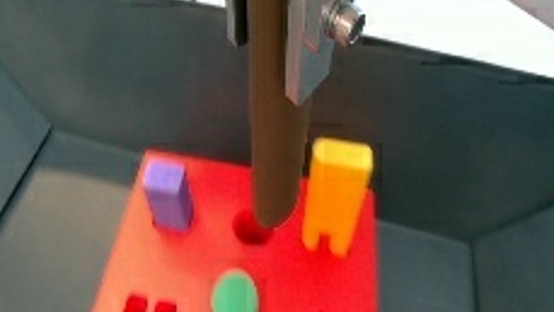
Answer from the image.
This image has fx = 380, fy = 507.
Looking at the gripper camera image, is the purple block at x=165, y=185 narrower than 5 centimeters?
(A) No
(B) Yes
B
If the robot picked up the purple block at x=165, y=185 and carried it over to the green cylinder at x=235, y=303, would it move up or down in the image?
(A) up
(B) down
B
